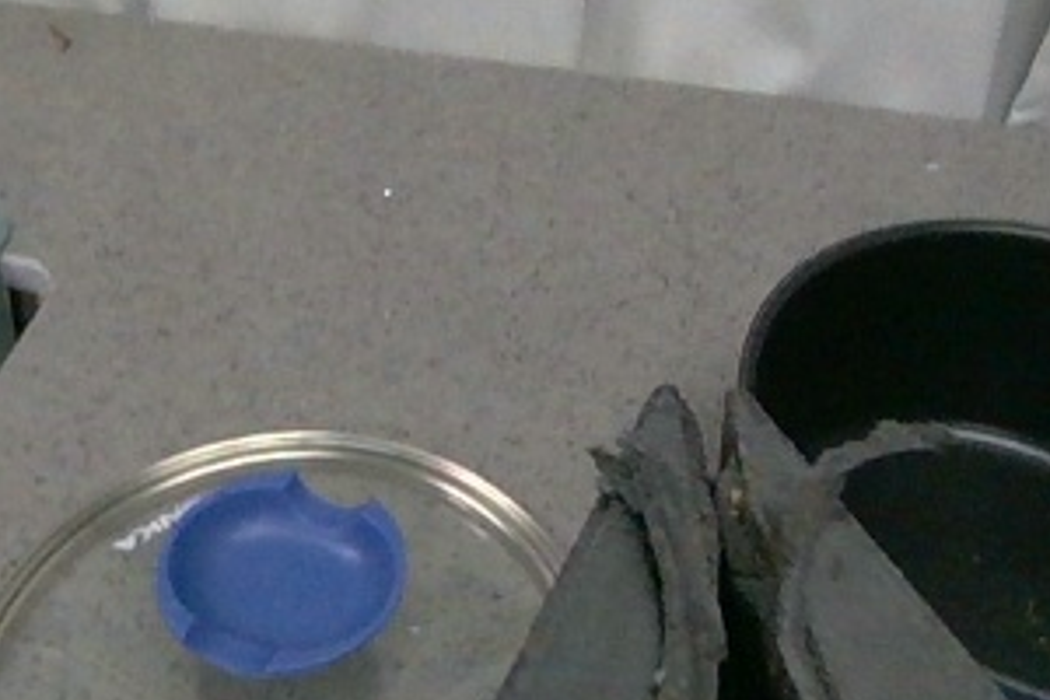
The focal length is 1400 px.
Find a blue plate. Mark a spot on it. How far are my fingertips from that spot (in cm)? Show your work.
Where the fingertips would meet: at (693, 438), depth ≈ 10.2 cm
Blue plate: at (278, 579), depth ≈ 34.6 cm
Forward = object depth - fingertip depth = 34.6 - 10.2 = 24.4 cm
Right of the fingertips ≈ -7.8 cm
Down from the fingertips ≈ 7.9 cm
Distance = √(forward² + right² + down²) = √(24.4² + (-7.8)² + 7.9²) = 26.8 cm
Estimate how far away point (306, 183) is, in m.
0.57
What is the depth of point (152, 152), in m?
0.58
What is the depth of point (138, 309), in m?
0.50
